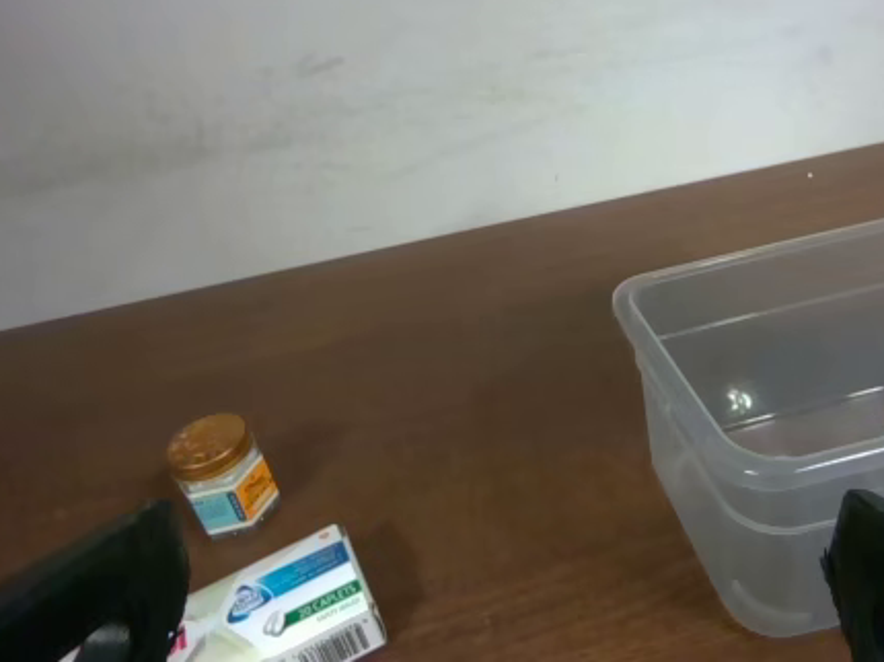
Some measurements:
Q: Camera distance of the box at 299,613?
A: 0.254 meters
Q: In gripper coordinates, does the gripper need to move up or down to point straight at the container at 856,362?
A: down
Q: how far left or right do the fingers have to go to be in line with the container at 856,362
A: 0.176 meters to the right
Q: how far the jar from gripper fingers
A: 0.263 meters
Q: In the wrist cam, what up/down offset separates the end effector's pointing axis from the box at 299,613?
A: 0.149 meters down
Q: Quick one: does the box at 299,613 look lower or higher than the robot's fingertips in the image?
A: lower
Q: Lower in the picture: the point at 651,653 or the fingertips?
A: the point at 651,653
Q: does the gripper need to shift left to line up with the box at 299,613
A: yes
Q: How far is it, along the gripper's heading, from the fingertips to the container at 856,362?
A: 0.222 meters
